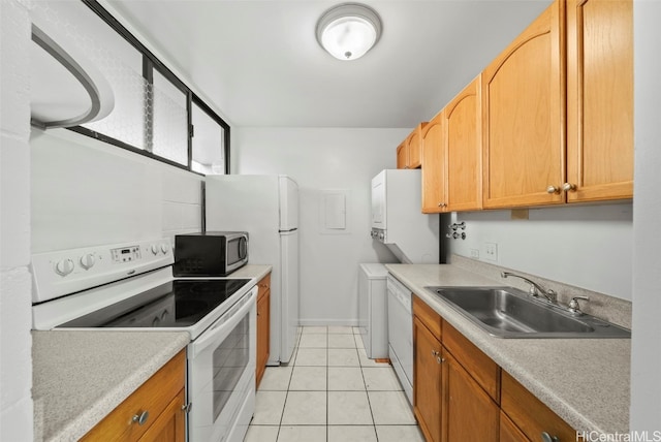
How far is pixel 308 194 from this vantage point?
120 inches

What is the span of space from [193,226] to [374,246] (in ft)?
6.35

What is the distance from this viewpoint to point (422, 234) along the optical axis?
7.86 feet

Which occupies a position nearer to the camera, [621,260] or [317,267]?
[621,260]

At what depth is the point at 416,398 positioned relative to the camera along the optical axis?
5.17ft

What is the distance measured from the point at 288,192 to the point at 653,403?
86.5 inches

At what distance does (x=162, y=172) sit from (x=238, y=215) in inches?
27.2

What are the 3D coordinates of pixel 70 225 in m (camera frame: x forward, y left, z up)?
(1.07, 1.10, -0.02)

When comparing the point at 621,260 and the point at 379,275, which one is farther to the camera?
the point at 379,275

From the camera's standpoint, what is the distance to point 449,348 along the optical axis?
115cm

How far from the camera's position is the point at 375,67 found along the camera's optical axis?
6.13 ft

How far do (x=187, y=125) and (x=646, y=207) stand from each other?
2.64m

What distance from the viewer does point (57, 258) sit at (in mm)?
964

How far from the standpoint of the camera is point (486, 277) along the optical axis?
1.83 metres

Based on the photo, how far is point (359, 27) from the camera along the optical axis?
4.69ft

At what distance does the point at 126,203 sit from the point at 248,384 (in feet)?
4.13

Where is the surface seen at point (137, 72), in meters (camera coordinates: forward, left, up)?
(1.64, 1.25, 0.97)

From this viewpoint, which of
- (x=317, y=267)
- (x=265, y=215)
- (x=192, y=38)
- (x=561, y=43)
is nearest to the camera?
(x=561, y=43)

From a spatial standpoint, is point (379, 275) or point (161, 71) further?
point (379, 275)

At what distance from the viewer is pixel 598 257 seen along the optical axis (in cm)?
113

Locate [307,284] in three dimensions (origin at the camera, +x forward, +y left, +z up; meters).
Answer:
(3.05, 0.28, -0.77)

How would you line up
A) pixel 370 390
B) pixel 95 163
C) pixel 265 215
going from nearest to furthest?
pixel 95 163, pixel 370 390, pixel 265 215

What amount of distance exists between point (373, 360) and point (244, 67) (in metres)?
2.66
